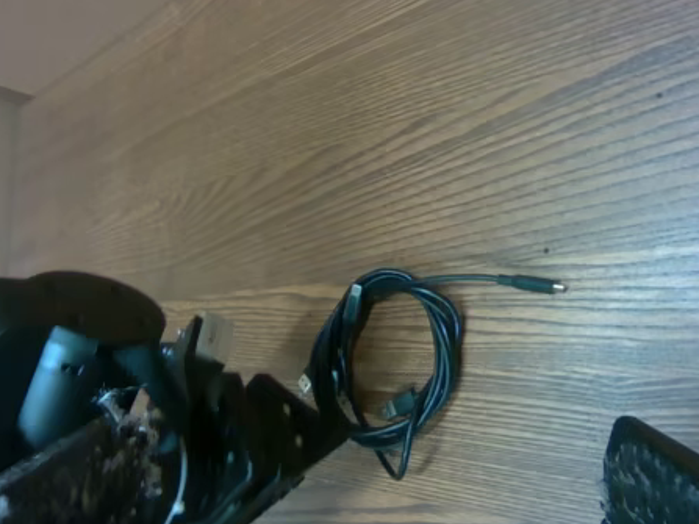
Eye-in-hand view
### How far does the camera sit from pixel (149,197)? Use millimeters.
~637 mm

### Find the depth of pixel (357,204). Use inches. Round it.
~17 in

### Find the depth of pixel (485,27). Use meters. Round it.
~0.36 m

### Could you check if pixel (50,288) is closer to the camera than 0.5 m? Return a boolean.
true

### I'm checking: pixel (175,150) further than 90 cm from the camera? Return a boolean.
false

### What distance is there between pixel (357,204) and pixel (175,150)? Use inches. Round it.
~11 in

